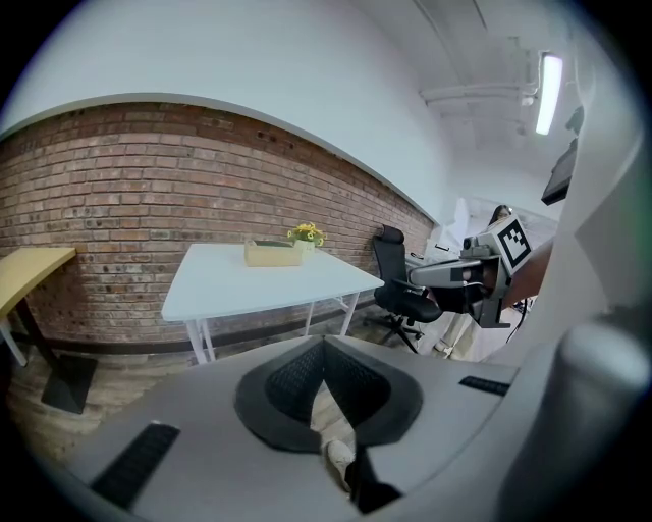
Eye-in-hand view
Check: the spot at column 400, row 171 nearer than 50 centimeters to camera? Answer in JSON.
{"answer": false}

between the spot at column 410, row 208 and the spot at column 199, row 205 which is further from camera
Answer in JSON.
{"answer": "spot at column 410, row 208"}

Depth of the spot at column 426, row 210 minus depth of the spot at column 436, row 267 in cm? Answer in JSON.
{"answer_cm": 165.1}

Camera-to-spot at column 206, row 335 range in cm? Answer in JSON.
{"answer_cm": 70.7}

